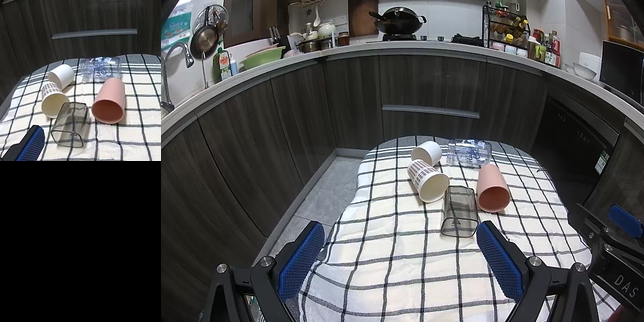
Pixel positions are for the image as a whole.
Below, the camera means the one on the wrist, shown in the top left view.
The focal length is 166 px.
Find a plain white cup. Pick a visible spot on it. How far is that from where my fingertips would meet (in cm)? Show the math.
Where the fingertips would meet: pixel (105, 126), depth ~ 12.9 cm
Plain white cup: pixel (62, 76), depth ~ 48.4 cm
Forward = object depth - fingertip depth = 48.4 - 12.9 = 35.5 cm
Right of the fingertips ~ -12.6 cm
Down from the fingertips ~ -5.1 cm
Straight-line distance = sqrt(forward**2 + right**2 + down**2) = sqrt(35.5**2 + (-12.6)**2 + (-5.1)**2) = 38.0 cm
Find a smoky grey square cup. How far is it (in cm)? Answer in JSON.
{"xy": [71, 125], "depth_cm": 32.7}
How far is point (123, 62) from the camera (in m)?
0.615
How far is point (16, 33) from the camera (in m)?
1.132
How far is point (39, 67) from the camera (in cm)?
131.0
